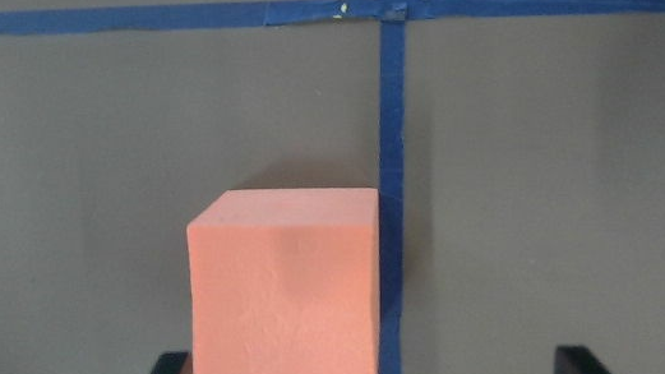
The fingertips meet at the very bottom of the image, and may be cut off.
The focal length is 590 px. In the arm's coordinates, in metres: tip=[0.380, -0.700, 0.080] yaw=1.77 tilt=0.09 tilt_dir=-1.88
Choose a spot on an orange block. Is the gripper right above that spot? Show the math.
Orange block: at (286, 294)
Going straight down, the gripper lands at: (370, 328)
Error right in the picture ≈ -0.026 m
Error up in the picture ≈ 0.011 m
Picture right, in the arm's axes = (cos(yaw), sin(yaw)) = (cos(1.77), sin(1.77)) = (-0.198, 0.980)
Picture up, in the arm's axes = (-sin(yaw), cos(yaw)) = (-0.980, -0.198)
Move = error right · picture right + error up · picture up = -0.026 · (-0.198, 0.980) + 0.011 · (-0.980, -0.198) = (-0.006, -0.028) m
Goal = tip + move = (0.380, -0.700) + (-0.006, -0.028) = (0.374, -0.728) m
Distance to move = √((-0.006)² + (-0.028)²) = 0.029 m
Lined up (within 0.02 m)? 0.029 ≥ 0.02, so no
